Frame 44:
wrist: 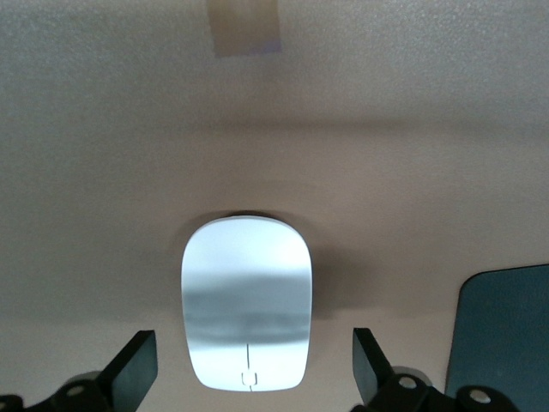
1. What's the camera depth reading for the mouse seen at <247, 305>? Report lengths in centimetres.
15.8cm.
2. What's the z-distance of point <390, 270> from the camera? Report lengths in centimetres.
Point <390, 270> sits about 16.5cm away.
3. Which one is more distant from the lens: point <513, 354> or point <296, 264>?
Point <513, 354>.
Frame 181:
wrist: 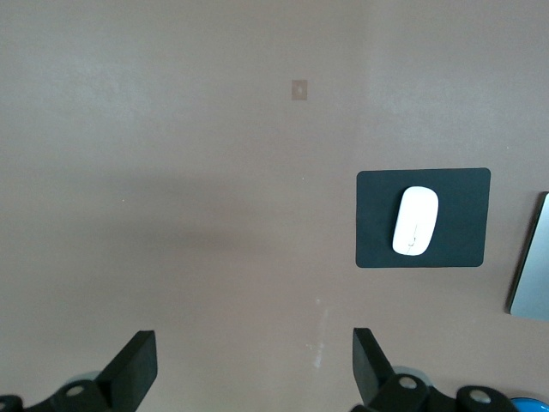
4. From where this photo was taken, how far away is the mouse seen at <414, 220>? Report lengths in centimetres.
Its depth is about 51.4cm.
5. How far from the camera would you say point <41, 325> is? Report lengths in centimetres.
Approximately 62.8cm.
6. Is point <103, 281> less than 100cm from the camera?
Yep.
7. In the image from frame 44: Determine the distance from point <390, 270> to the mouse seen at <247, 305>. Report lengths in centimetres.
Approximately 7.2cm.
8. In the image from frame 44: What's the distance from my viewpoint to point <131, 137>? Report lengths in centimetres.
Looks like 13.3cm.
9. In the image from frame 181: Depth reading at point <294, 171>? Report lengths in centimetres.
Depth: 53.6cm.
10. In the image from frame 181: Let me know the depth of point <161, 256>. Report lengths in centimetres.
Estimated at 58.2cm.
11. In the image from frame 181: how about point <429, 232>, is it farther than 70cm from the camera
Nope.
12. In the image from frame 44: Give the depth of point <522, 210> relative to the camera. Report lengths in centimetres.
I'd estimate 15.0cm.
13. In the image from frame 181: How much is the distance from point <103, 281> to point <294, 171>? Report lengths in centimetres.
Roughly 39.9cm.
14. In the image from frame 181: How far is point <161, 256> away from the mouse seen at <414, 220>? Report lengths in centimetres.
My estimate is 42.6cm.
